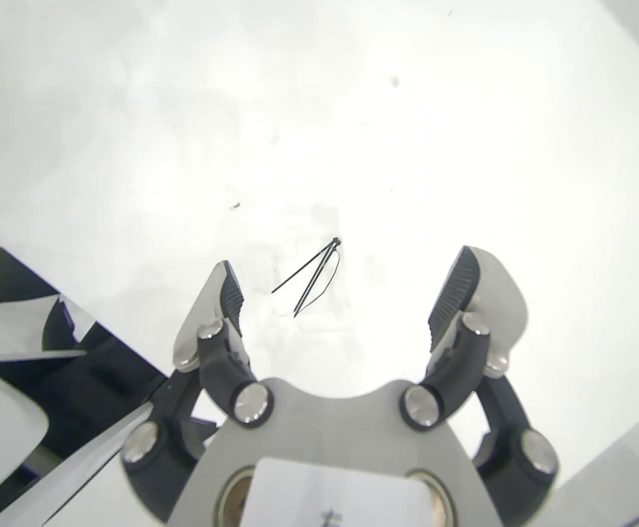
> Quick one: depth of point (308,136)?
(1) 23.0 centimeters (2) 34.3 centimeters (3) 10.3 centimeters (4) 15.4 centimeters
1
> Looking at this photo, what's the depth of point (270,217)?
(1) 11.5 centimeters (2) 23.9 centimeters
2
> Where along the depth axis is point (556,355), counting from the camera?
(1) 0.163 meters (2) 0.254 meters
2
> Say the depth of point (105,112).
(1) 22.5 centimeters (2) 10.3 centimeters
1
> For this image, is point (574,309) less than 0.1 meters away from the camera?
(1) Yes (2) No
2
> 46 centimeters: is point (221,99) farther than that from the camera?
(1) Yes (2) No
2
